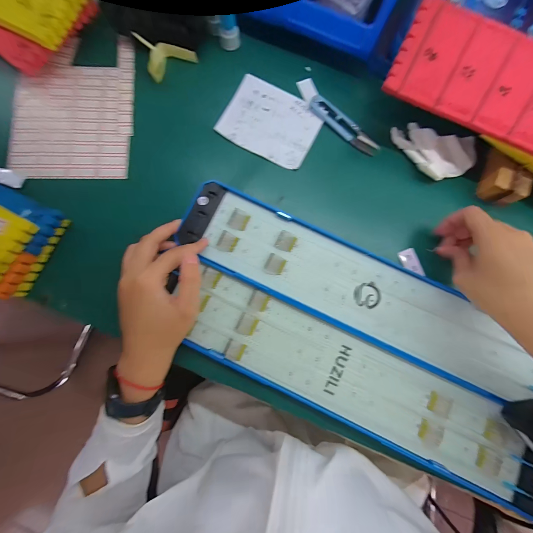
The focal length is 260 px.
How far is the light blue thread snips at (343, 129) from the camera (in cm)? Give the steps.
Edge pixels: (311, 99), (375, 153)
Real size ~ 10.4 cm
Apparent size = sqrt((375 - 311)**2 + (153 - 99)**2) = 84 px
Depth = focal length * real size / apparent size = 260 * 10.4 / 84 = 32.2 cm
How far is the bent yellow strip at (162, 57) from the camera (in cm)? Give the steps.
Edge pixels: (132, 31), (159, 83)
Real size ~ 7.0 cm
Apparent size = sqrt((159 - 132)**2 + (83 - 31)**2) = 59 px
Depth = focal length * real size / apparent size = 260 * 7.0 / 59 = 30.8 cm
